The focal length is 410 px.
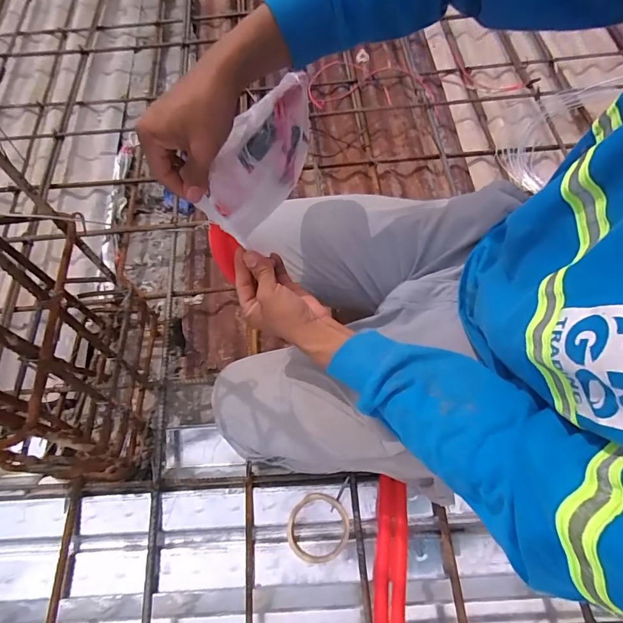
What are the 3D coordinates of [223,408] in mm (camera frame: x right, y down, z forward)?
(-125, 137, 580)

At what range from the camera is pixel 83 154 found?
1036 millimetres

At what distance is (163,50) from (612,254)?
1.295 metres

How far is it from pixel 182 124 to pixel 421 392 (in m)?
0.311

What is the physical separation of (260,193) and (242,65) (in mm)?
121

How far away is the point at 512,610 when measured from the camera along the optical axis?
2.085 feet

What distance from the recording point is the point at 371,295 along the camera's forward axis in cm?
52.6

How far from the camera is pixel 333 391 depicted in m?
0.471

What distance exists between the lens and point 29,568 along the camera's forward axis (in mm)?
590

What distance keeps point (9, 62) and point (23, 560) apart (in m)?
1.304

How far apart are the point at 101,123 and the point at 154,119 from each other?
91.7 cm

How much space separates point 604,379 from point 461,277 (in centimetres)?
26.4

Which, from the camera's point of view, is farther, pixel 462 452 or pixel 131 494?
pixel 131 494

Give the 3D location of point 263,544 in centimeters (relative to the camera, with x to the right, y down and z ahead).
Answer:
(-7.0, 34.4, 60.6)

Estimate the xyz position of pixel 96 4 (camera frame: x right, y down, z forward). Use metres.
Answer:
(-0.688, -0.982, 1.312)

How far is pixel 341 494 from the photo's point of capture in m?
0.630

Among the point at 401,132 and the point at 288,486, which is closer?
the point at 288,486

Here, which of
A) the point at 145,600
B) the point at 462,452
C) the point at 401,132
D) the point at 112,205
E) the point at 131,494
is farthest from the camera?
the point at 401,132

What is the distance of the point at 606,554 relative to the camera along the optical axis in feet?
0.721

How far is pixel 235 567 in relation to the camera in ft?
1.931

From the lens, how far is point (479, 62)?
1057 mm

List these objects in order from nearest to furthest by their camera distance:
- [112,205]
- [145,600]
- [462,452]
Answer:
[462,452]
[145,600]
[112,205]

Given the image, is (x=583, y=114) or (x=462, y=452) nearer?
(x=462, y=452)
